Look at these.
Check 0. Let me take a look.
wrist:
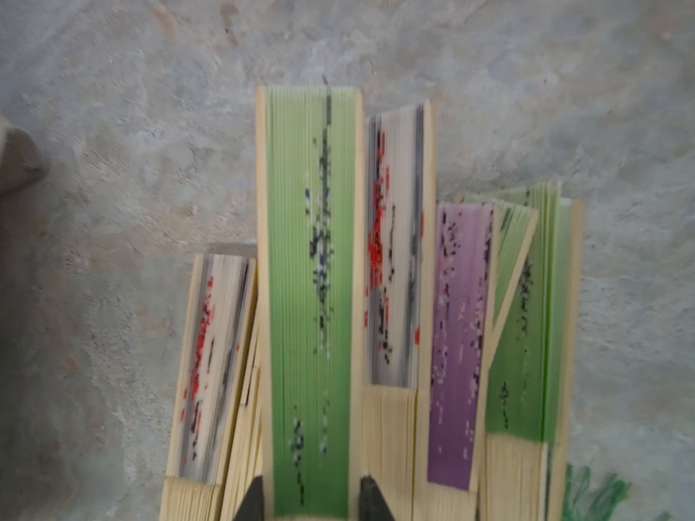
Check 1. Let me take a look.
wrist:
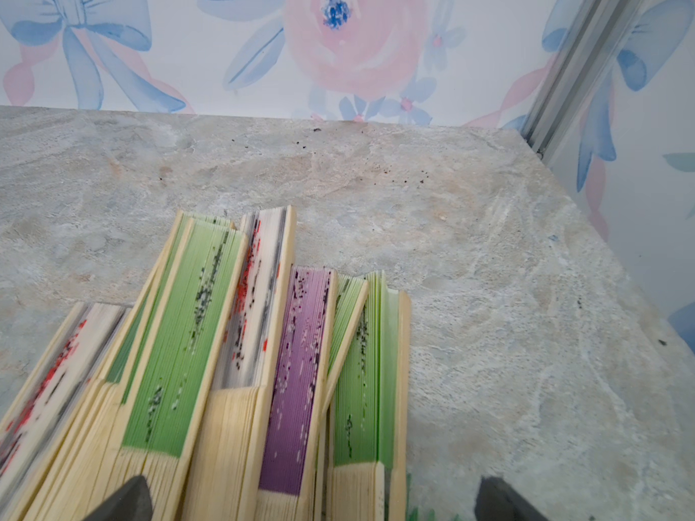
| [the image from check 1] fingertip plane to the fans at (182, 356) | 6 cm |
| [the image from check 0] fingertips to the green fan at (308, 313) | 5 cm |
